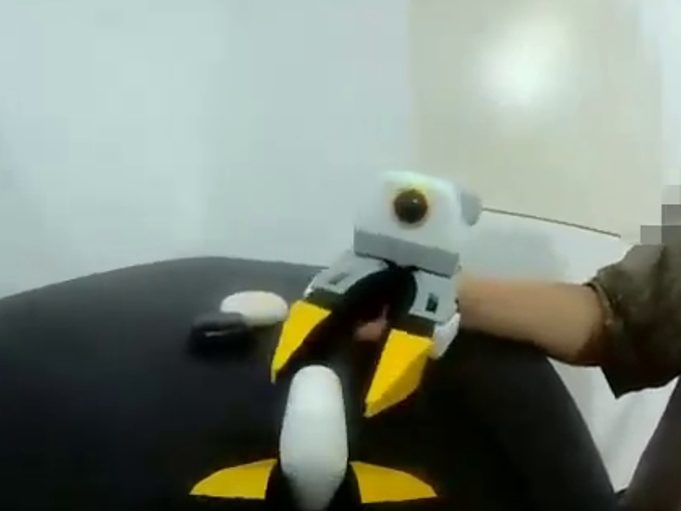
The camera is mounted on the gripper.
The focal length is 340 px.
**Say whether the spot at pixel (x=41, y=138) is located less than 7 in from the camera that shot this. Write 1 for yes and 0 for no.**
0

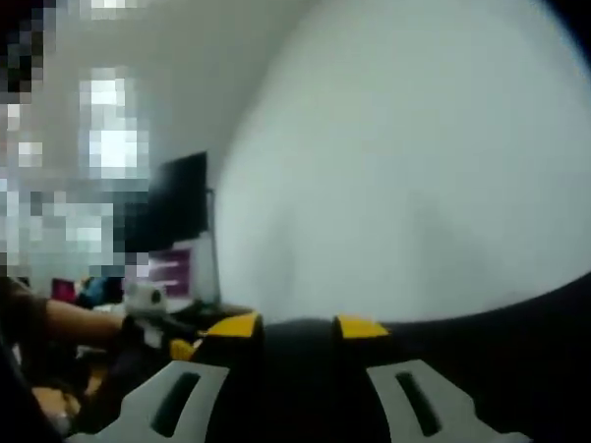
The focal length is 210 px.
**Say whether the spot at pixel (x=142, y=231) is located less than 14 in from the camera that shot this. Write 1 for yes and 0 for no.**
0

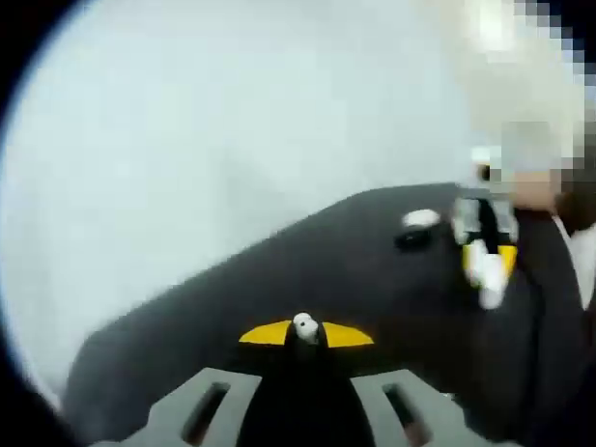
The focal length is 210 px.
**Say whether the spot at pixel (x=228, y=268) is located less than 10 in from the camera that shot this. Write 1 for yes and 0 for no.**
0

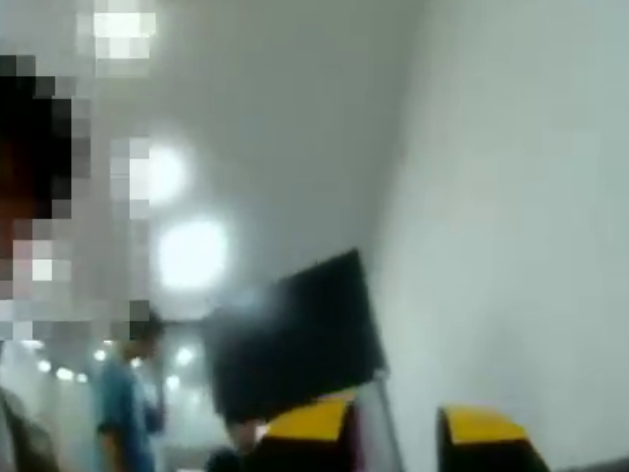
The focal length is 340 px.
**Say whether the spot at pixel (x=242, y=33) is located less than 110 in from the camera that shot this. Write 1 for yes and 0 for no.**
1

